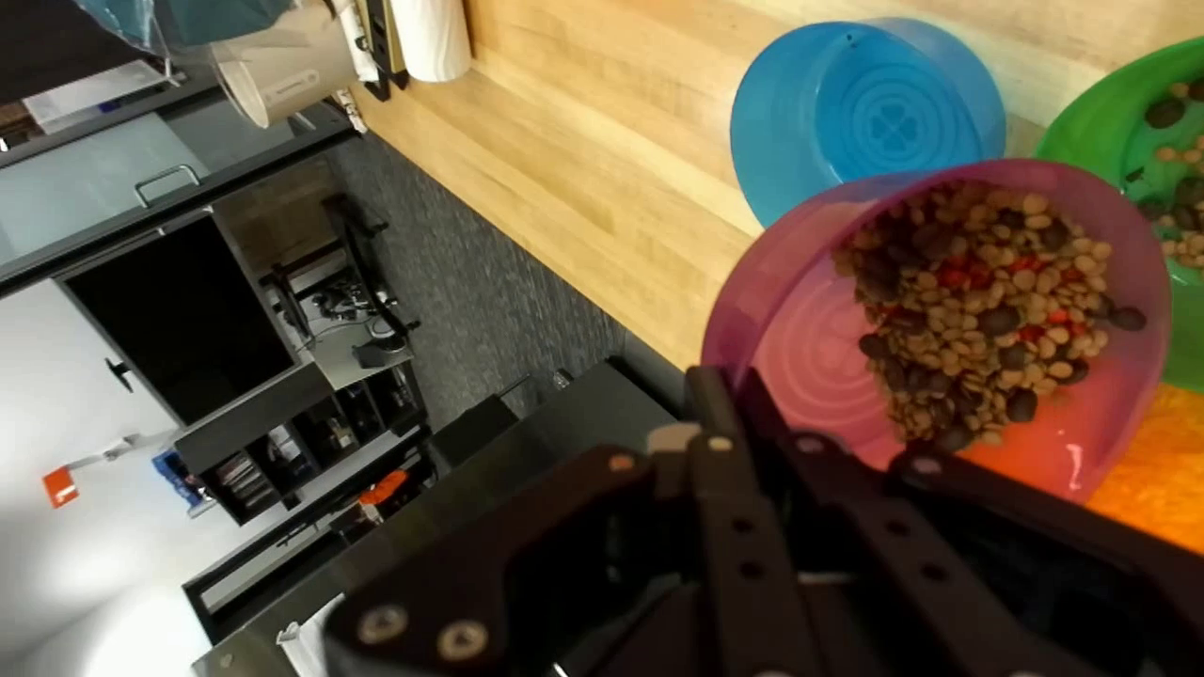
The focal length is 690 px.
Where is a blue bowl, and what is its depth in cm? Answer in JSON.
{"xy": [855, 121], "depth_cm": 33.0}
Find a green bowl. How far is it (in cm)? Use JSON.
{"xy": [1085, 131], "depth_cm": 23.7}
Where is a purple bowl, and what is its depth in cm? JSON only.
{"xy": [814, 348], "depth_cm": 20.5}
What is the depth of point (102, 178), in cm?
314.9
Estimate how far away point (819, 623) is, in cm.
8.5
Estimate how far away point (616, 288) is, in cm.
58.6
